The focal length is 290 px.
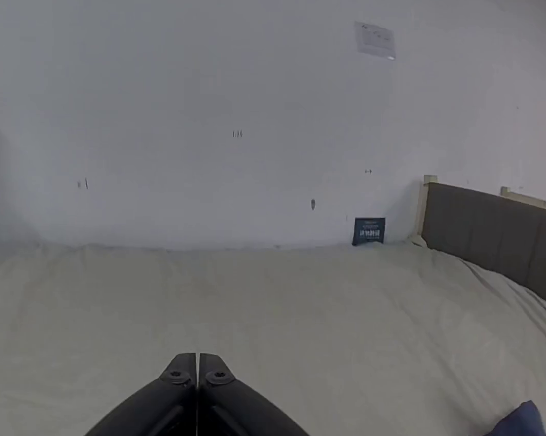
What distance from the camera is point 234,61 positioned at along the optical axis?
1.072 metres

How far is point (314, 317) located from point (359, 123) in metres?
0.932

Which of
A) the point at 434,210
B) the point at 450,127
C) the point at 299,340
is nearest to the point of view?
the point at 299,340

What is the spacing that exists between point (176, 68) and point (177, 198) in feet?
1.740

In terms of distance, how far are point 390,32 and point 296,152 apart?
82.4 centimetres

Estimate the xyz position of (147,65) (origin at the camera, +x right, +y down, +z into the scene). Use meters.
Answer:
(-0.464, -0.618, 0.983)

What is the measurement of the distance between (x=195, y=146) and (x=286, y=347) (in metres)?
0.840

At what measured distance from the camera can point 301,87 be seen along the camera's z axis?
3.824ft

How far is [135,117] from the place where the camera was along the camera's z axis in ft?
3.330

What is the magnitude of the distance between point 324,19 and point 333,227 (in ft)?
3.100

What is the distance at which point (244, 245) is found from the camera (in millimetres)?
1238

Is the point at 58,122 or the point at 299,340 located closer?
the point at 299,340

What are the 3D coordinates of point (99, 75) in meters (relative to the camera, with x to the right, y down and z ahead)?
(-0.658, -0.592, 0.936)

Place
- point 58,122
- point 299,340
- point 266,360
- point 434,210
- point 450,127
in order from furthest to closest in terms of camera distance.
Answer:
point 450,127, point 434,210, point 58,122, point 299,340, point 266,360

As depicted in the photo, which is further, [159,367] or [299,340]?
[299,340]

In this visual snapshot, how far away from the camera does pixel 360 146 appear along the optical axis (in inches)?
50.70

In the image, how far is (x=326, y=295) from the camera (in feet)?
2.606

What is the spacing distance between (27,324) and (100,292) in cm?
22.6

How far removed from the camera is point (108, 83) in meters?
0.954

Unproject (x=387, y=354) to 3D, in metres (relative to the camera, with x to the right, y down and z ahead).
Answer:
(0.248, 0.272, 0.544)

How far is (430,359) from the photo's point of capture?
52.2 centimetres

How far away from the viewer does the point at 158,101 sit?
1.028 m

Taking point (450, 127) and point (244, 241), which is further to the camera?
point (450, 127)
